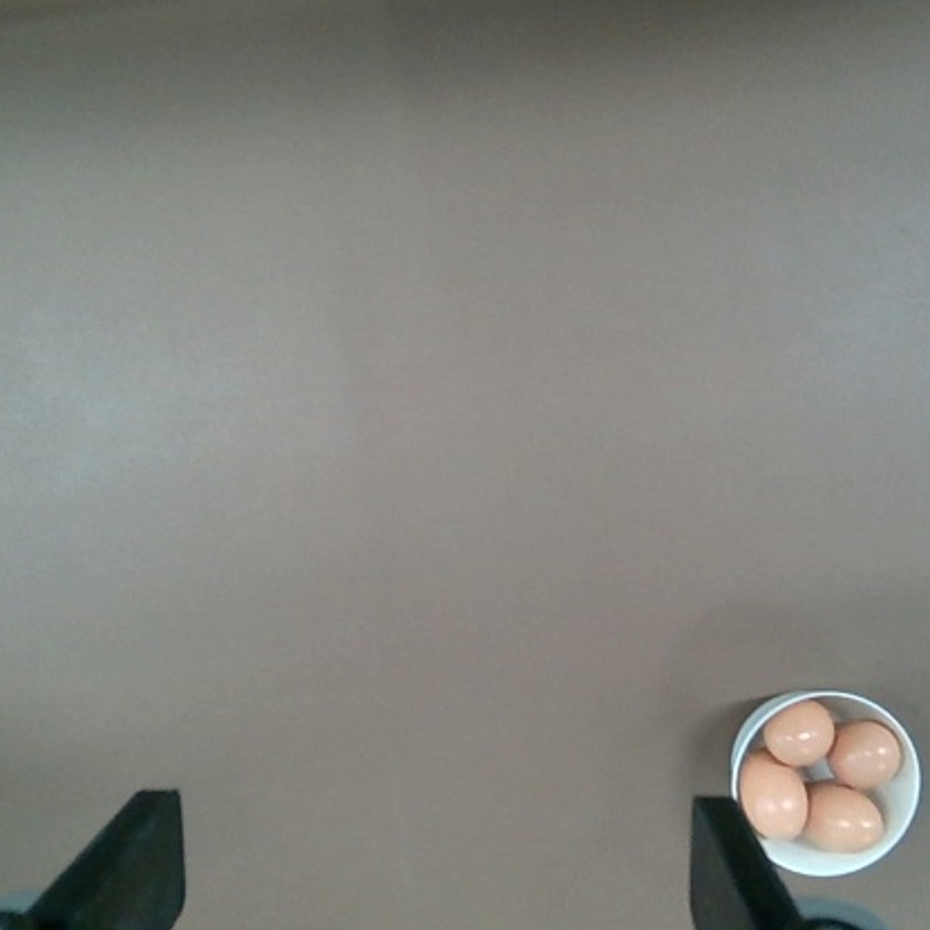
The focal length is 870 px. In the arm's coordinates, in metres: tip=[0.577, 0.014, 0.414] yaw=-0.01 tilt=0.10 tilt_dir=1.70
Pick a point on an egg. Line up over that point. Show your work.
Egg: at (772, 788)
Spot straight below the gripper: (489, 576)
Offset right in the picture ≈ 0.175 m
Offset up in the picture ≈ -0.131 m
Picture right, in the arm's axes = (cos(yaw), sin(yaw)) = (cos(-0.01), sin(-0.01)) = (1.000, -0.010)
Picture up, in the arm's axes = (-sin(yaw), cos(yaw)) = (0.010, 1.000)
Move = offset right * picture right + offset up * picture up = 0.175 * (1.000, -0.010) + (-0.131) * (0.010, 1.000) = (0.174, -0.133) m
Target = tip + move = (0.577, 0.014) + (0.174, -0.133) = (0.751, -0.119) m
Length of the move = sqrt(0.174^2 + (-0.133)^2) = 0.219 m
Lined up to begin with (within 0.02 m)? 0.219 >= 0.02, so no
